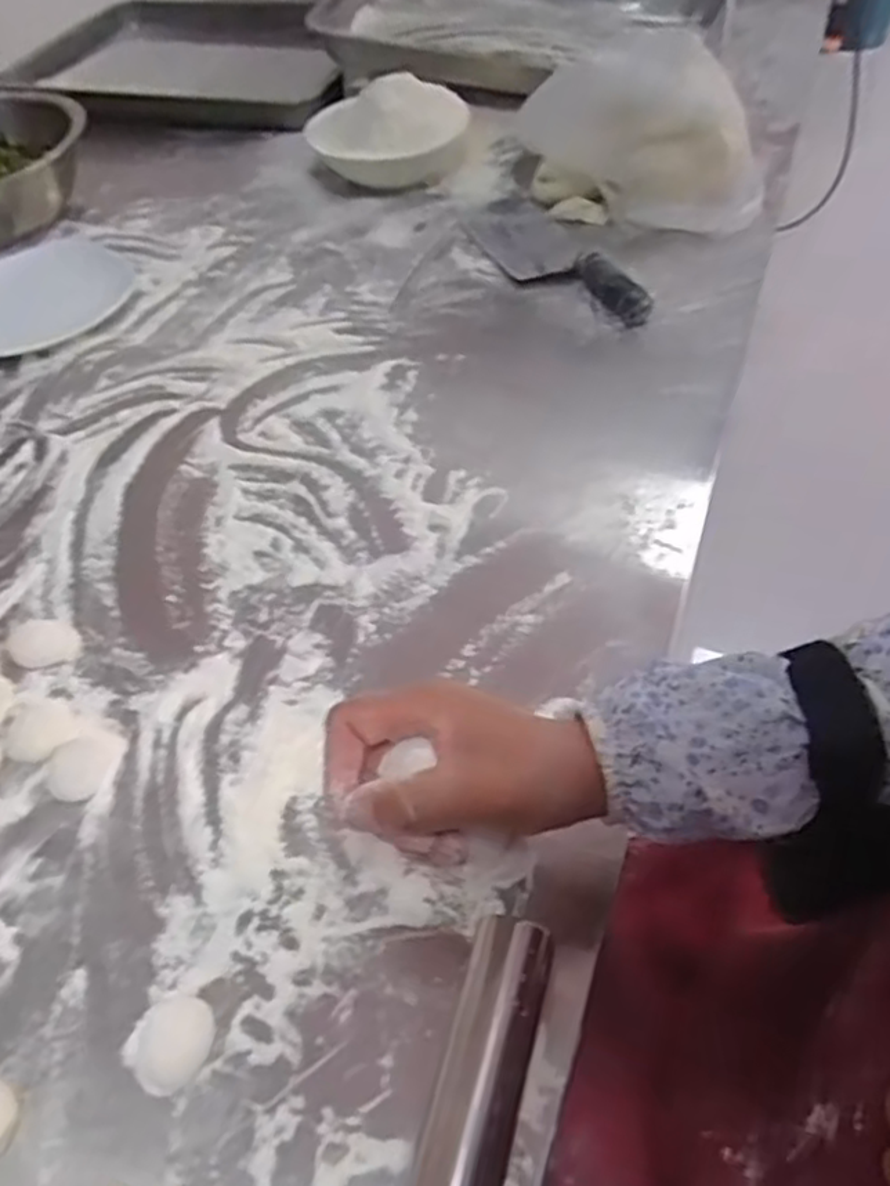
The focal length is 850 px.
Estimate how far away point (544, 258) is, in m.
0.739
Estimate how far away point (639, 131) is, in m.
0.706
